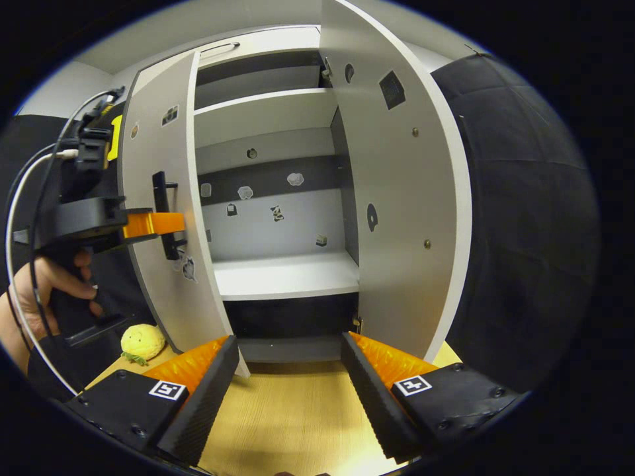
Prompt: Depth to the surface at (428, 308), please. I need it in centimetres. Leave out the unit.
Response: 15

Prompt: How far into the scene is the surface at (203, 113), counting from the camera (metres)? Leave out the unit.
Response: 0.34

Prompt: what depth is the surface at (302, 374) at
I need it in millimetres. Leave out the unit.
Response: 466

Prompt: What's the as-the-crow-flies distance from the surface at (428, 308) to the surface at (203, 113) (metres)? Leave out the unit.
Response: 0.53

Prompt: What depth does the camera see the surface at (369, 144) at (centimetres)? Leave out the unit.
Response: 24

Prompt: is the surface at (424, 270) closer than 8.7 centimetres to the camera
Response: no

